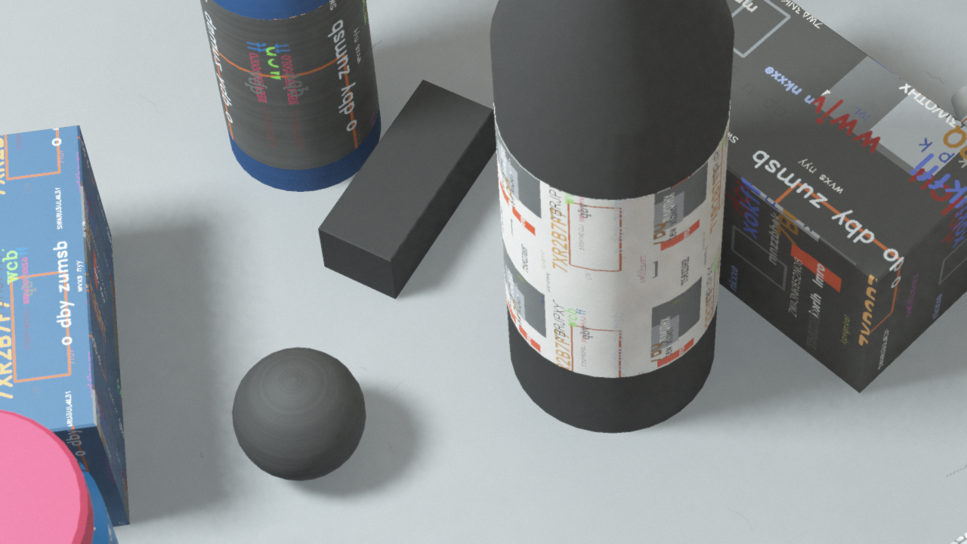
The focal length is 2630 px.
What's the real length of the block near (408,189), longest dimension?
8.2 centimetres or so.
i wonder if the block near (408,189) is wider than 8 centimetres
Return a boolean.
False
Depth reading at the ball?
About 91.1 centimetres from the camera.
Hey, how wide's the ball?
The ball: about 4.6 centimetres.
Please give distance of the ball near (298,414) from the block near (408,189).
Around 11.3 centimetres, point to point.
